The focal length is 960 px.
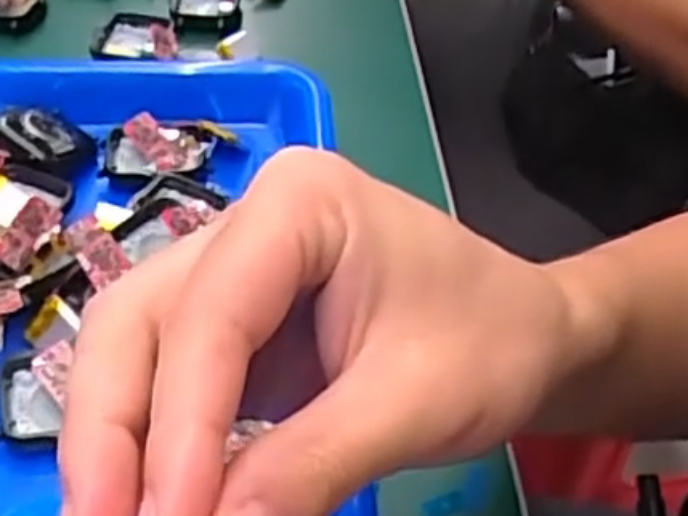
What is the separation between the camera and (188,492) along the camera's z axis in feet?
0.567

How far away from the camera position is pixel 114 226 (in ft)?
1.243

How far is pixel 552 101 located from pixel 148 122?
14.60 inches

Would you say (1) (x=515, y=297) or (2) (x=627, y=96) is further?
(2) (x=627, y=96)

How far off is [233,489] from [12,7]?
0.429 m

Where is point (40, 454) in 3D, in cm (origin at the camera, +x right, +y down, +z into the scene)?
(-9.8, 6.3, 31.6)

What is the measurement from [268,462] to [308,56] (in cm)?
40.5

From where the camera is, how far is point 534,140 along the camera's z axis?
2.354 ft

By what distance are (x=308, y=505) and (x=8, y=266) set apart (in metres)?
0.212

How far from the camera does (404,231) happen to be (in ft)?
0.696

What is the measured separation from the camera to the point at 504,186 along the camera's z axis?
758mm

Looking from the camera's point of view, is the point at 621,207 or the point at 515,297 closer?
the point at 515,297

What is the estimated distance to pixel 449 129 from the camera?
76.3 cm

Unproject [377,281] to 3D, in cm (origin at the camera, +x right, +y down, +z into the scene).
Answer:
(0.7, 0.5, 20.6)

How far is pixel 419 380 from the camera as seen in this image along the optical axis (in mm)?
202

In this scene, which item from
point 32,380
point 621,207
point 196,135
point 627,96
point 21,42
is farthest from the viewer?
point 621,207

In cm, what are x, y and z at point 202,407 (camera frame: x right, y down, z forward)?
(-2.6, 2.7, 17.9)

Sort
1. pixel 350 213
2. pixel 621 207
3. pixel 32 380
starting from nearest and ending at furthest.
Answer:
pixel 350 213
pixel 32 380
pixel 621 207

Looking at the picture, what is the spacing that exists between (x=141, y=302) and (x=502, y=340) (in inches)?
3.13

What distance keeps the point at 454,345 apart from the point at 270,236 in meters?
0.047

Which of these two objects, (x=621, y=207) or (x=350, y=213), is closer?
(x=350, y=213)

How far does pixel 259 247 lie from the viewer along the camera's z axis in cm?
19.4

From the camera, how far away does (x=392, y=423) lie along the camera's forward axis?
0.196m
